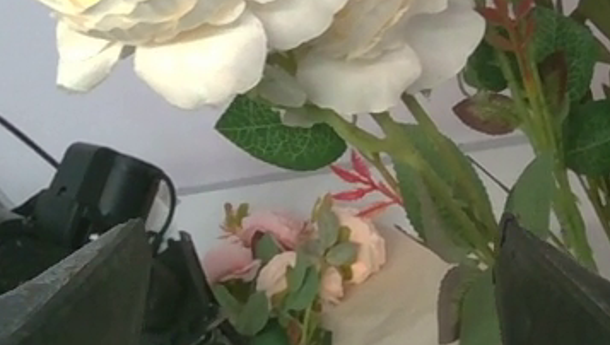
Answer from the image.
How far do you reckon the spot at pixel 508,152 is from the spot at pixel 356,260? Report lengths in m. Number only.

0.199

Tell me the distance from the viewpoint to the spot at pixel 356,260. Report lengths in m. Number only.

0.681

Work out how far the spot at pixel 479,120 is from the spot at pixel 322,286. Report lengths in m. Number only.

0.387

